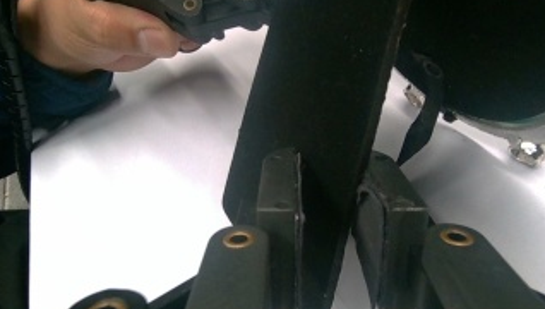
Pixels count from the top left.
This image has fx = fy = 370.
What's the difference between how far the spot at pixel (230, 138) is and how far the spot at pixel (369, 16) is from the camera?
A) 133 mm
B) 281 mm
A
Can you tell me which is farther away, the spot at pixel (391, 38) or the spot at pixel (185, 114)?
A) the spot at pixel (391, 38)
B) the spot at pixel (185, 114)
B
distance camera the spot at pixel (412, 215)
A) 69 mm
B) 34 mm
A
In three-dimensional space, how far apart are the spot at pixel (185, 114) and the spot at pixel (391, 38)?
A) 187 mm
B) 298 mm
A
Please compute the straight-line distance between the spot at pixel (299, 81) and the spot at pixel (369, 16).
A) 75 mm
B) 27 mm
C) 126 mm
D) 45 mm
B
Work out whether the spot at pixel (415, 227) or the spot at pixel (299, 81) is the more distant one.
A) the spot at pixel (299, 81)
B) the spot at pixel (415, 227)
A
